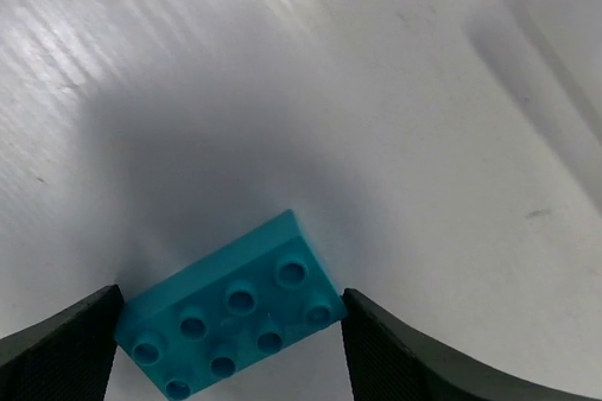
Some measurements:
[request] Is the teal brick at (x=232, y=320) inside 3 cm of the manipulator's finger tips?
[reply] Yes
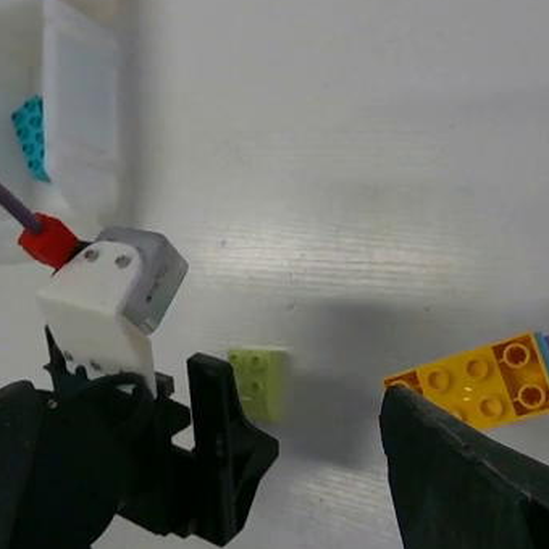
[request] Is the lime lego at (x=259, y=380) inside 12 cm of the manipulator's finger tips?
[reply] No
